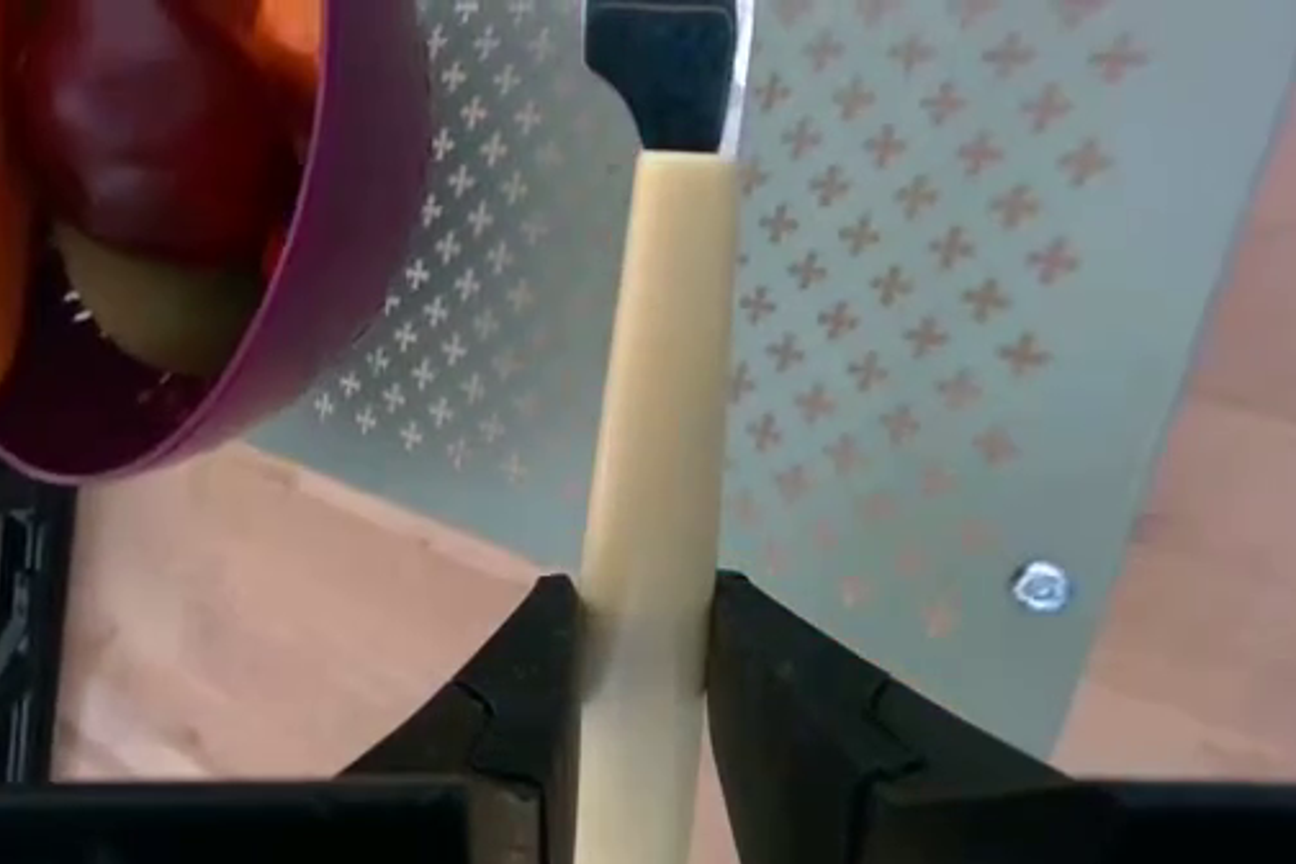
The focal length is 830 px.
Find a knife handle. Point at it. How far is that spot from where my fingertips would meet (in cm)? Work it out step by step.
Where the fingertips would meet: at (636, 607), depth ≈ 10.9 cm
Knife handle: at (662, 441), depth ≈ 9.4 cm
Ahead = object depth - fingertip depth = 9.4 - 10.9 = -1.5 cm
Right of the fingertips ≈ 0.1 cm
Down from the fingertips ≈ -2.1 cm
Distance = √(ahead² + right² + down²) = √((-1.5)² + 0.1² + (-2.1)²) = 2.6 cm
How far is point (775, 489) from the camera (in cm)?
16.6
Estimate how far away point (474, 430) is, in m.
0.206
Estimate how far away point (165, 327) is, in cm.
17.6
